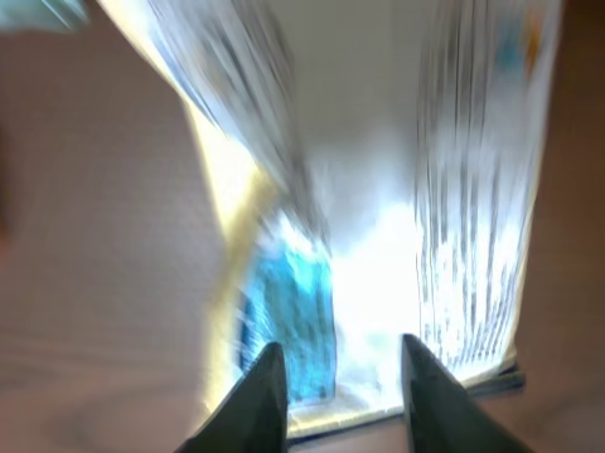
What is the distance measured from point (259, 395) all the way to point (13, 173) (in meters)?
0.134

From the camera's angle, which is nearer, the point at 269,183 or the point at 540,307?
the point at 269,183

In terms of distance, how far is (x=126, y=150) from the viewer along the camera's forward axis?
0.479 ft

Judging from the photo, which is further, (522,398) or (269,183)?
(522,398)

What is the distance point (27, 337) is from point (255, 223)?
119mm

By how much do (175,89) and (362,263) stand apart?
0.290 feet

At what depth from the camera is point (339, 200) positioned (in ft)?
0.477

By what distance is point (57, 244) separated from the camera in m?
0.164

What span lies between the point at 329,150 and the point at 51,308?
0.135 meters

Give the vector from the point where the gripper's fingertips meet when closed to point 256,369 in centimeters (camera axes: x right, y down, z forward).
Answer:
(-1.5, -0.7, -1.5)

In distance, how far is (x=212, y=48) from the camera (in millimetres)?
128

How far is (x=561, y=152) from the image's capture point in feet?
0.457

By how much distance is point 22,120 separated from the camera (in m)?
0.143

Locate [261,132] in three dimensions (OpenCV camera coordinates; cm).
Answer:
(-1.3, -3.1, 13.8)

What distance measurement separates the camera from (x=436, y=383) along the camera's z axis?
2.75 inches

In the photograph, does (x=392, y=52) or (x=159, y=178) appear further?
(x=159, y=178)

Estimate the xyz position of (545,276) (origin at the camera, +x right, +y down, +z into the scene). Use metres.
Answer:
(0.101, 0.021, 0.163)

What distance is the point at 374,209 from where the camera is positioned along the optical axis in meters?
0.146

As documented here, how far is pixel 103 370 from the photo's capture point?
193 mm

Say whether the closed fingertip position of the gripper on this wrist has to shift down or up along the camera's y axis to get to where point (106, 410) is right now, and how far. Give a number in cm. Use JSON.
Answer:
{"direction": "down", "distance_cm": 5.5}

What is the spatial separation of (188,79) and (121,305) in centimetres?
9.9

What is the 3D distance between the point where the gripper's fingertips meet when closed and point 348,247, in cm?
6.3

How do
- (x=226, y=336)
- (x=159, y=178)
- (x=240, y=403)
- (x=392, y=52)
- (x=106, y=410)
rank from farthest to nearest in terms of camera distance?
(x=106, y=410) → (x=226, y=336) → (x=159, y=178) → (x=392, y=52) → (x=240, y=403)

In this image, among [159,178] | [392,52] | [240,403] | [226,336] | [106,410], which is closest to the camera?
[240,403]

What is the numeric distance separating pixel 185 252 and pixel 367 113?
8.7 centimetres

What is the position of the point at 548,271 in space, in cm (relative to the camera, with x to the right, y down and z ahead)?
(10.2, 1.8, 16.1)

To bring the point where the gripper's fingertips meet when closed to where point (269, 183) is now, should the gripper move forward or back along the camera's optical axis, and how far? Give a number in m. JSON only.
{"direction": "forward", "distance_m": 0.050}
